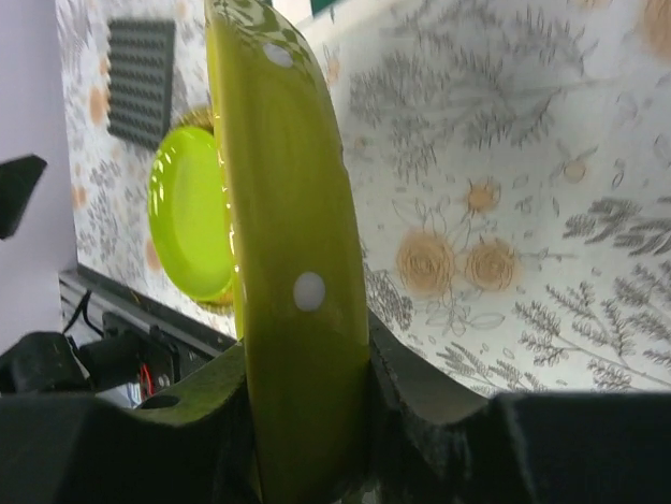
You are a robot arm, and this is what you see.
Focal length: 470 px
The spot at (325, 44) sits 0.312 meters from the camera.
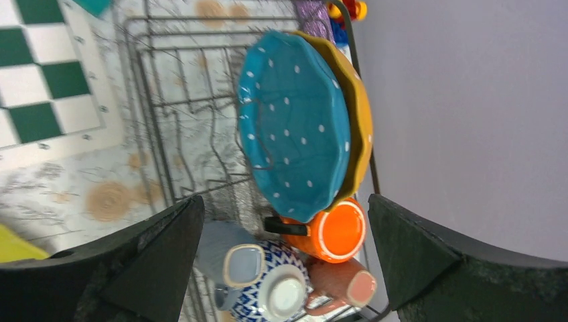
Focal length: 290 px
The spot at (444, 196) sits 0.408 meters from the camera.
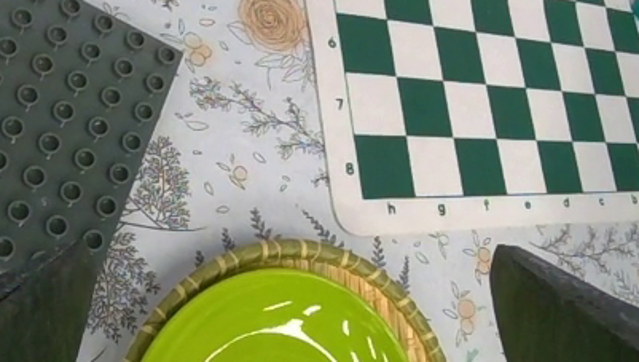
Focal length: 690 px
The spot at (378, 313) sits 0.333 meters from the camera.
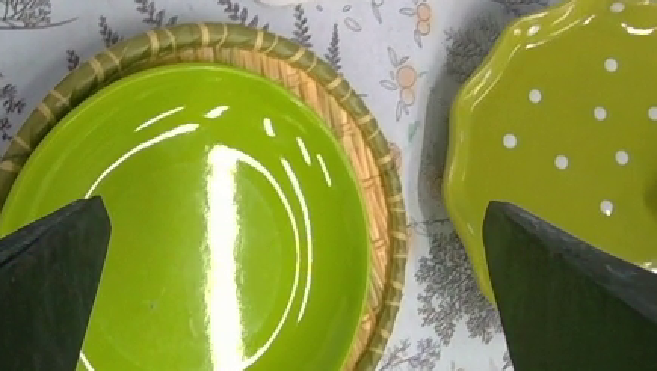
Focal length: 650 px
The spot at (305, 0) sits 0.287 meters from the camera.
